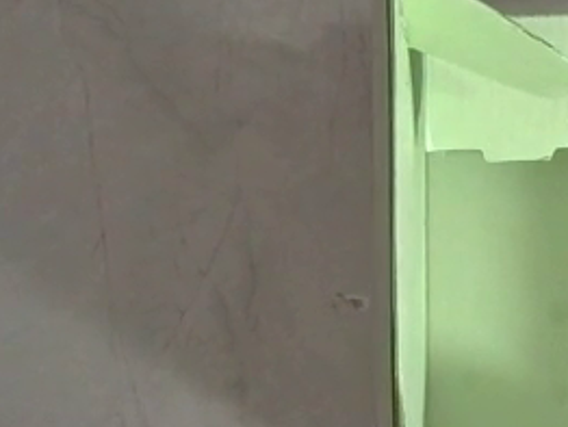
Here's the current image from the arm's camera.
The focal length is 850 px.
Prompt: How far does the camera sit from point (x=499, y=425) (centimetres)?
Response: 25.5

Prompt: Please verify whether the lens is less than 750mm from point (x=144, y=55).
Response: Yes

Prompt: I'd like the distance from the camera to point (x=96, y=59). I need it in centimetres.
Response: 30.9

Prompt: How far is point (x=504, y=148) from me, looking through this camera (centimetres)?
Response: 22.9

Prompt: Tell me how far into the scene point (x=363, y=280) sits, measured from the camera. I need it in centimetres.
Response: 27.9

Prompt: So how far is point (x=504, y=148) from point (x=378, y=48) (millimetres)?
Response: 72

